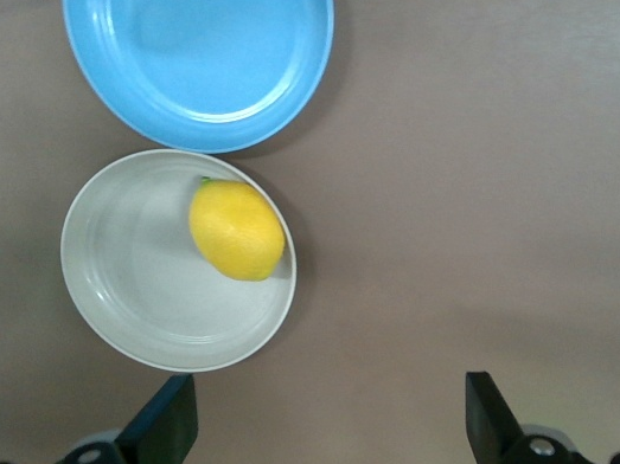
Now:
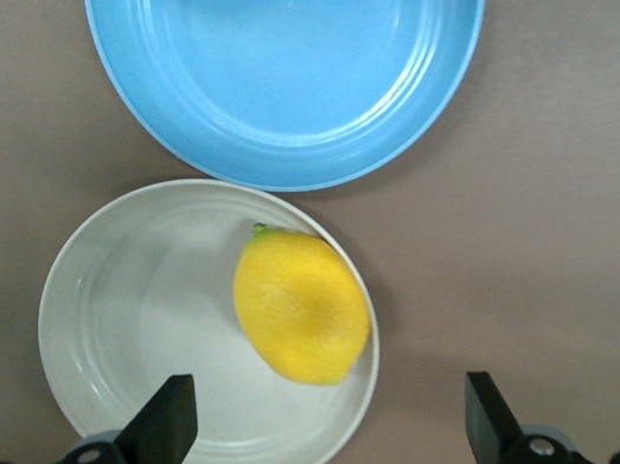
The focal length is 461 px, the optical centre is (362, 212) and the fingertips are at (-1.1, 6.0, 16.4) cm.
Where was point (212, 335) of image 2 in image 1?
[183, 259]
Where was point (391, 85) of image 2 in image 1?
[282, 76]
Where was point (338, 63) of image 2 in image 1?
[246, 63]
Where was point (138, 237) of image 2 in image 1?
[123, 194]
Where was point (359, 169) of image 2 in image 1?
[268, 131]
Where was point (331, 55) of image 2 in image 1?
[241, 59]
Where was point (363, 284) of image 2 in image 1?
[278, 212]
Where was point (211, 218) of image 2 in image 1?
[173, 177]
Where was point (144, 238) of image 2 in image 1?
[128, 195]
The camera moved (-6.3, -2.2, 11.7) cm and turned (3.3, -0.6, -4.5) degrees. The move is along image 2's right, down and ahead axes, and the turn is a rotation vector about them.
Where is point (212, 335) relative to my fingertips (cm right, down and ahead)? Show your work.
Match in image 1: (183, 259)
Lens distortion: small
With the camera's turn undone = (183, 259) rotated by (-3.3, 0.6, 4.5) degrees = (183, 272)
Disparity in y = 272 − 335 = -63 px
Pixels from centre = 272 − 212 = 60 px
Depth = (focal length × move down − pixels from centre × move ahead) ÷ disparity = (461 × (-2.2) − 60 × 11.7) ÷ (-63) = (-1014.2 − 702) ÷ (-63) = -1716.2 ÷ (-63) = 27.2 cm
Right of the camera = (x − centre x) × depth ÷ focal length = (212 − 362) × 27.2 ÷ 461 = -8.9 cm
Down from the camera = (y − centre y) × depth ÷ focal length = (335 − 212) × 27.2 ÷ 461 = 7.3 cm
Offset = (right, down, depth) − fingertips = (-8.9, 7.3, 27.2) − (-1.1, 6.0, 16.4) = (-7.8, 1.3, 10.8) cm
Between the fingers? no
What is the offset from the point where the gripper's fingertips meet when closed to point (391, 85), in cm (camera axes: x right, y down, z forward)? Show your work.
Match in image 1: (282, 76)
Lens distortion: small
With the camera's turn undone = (282, 76) rotated by (-3.3, 0.6, 4.5) degrees = (298, 99)
Disparity in x = 298 − 391 = -93 px
Pixels from centre = 298 − 362 = -64 px
Depth = (focal length × move right − pixels from centre × move ahead) ÷ disparity = (461 × (-6.3) − (-64) × 11.7) ÷ (-93) = (-2904.3 − (-748.8)) ÷ (-93) = -2155.5 ÷ (-93) = 23.2 cm
Right of the camera = (x − centre x) × depth ÷ focal length = (391 − 362) × 23.2 ÷ 461 = 1.5 cm
Down from the camera = (y − centre y) × depth ÷ focal length = (85 − 212) × 23.2 ÷ 461 = -6.4 cm
Offset = (right, down, depth) − fingertips = (1.5, -6.4, 23.2) − (-1.1, 6.0, 16.4) = (2.6, -12.4, 6.8) cm
Between the fingers? no
